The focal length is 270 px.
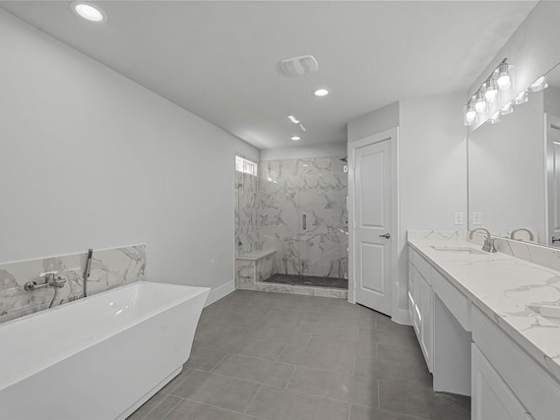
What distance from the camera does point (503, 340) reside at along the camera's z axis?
2.89 feet

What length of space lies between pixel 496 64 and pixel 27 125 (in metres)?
3.52

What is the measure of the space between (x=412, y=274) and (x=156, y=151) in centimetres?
291

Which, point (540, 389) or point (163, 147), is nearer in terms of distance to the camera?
point (540, 389)

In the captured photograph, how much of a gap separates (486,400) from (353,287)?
2833 mm

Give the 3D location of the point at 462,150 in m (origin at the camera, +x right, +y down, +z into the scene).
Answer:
(1.93, -0.64, 2.91)

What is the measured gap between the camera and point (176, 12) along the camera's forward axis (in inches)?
67.0

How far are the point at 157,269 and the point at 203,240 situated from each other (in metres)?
0.85

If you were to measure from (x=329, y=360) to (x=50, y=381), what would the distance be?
6.21ft

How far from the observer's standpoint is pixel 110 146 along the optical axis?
2.37m

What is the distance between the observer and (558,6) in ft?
4.97

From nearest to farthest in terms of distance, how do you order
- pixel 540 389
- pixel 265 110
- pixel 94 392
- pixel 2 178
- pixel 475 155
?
pixel 540 389, pixel 94 392, pixel 2 178, pixel 475 155, pixel 265 110

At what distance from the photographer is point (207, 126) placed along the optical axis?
3.79 meters

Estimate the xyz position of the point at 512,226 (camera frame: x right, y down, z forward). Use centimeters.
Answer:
(177, 13, 209)

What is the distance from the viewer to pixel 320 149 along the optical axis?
5.23 m

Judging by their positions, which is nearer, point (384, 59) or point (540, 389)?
point (540, 389)

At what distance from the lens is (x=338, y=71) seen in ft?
7.99

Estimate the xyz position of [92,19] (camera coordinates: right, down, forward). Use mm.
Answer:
(-1214, -1234, 1761)

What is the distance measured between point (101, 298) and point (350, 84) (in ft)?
9.46

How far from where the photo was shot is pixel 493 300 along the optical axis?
1.02m

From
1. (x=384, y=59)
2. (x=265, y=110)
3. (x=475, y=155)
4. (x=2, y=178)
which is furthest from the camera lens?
(x=265, y=110)

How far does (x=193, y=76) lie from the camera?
8.24 feet

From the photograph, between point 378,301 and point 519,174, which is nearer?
point 519,174
